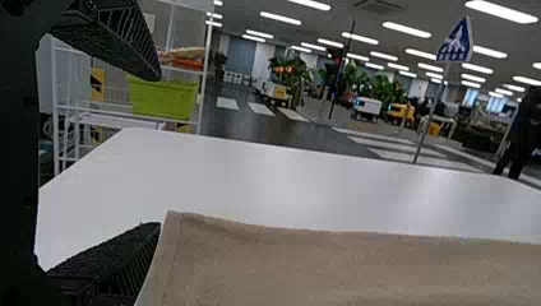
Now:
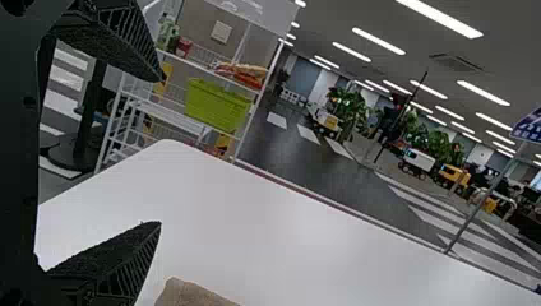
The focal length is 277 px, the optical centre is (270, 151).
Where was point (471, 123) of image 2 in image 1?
[404, 60]
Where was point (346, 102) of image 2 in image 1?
[288, 69]
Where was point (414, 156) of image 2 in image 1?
[362, 103]
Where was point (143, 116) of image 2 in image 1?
[89, 128]
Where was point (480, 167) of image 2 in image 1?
[420, 99]
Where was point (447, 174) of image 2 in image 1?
[394, 112]
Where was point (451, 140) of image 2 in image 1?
[391, 81]
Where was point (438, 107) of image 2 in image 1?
[373, 53]
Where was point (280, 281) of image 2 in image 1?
[269, 203]
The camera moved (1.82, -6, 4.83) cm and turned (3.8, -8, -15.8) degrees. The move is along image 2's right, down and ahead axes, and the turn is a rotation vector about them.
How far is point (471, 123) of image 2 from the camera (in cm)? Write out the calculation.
In image 1: (404, 60)
Lens distortion: small
With the camera's turn undone = (404, 60) rotated by (-3.8, 8, 15.8) degrees = (472, 121)
Disparity in y = 121 − 123 = -2 px, too small to triangulate
Depth ≈ 638.1 cm
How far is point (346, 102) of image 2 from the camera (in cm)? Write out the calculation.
In image 1: (288, 69)
Lens distortion: small
With the camera's turn undone = (288, 69) rotated by (-3.8, 8, 15.8) degrees = (346, 100)
Disparity in y = 100 − 102 = -2 px, too small to triangulate
Depth ≈ 658.3 cm
